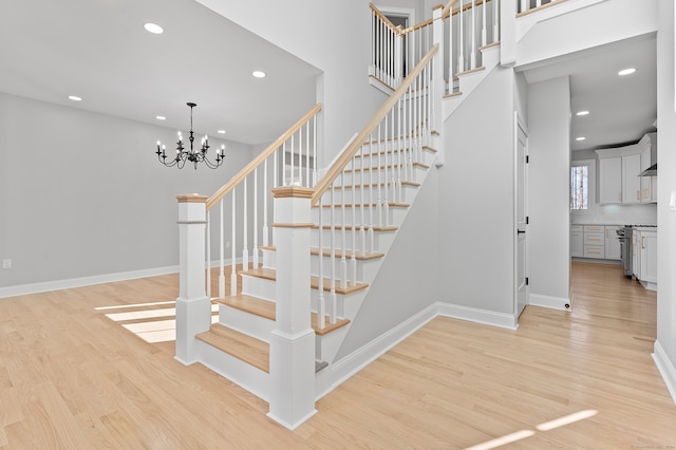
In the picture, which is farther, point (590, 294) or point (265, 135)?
point (265, 135)

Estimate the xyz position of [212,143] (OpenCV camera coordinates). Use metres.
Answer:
(-2.48, -1.62, 6.20)

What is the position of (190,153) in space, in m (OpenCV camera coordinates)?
(-2.13, -1.03, 4.51)

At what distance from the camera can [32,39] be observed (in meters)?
2.69

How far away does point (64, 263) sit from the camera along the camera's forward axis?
440cm

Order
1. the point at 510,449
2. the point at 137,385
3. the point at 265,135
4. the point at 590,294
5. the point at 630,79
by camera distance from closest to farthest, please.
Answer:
1. the point at 510,449
2. the point at 137,385
3. the point at 630,79
4. the point at 590,294
5. the point at 265,135

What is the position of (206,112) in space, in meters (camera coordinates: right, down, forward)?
(-1.97, -1.68, 4.68)

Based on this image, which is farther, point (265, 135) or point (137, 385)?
point (265, 135)

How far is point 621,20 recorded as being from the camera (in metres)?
2.46

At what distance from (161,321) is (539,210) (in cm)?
420

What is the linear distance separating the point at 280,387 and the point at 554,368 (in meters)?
1.85

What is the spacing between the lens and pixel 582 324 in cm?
295

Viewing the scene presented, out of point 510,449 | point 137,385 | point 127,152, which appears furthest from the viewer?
point 127,152

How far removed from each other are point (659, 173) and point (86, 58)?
497 centimetres

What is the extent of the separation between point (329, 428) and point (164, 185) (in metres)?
5.24

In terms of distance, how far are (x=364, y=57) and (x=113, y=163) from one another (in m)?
4.11

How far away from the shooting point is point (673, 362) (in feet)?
6.16

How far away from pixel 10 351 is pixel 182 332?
1.42m

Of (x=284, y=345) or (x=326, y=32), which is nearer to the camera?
(x=284, y=345)

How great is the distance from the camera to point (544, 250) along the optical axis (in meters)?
3.53

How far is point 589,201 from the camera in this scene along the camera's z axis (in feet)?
23.2

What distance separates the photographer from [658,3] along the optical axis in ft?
7.58

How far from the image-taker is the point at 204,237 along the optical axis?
2.29 metres
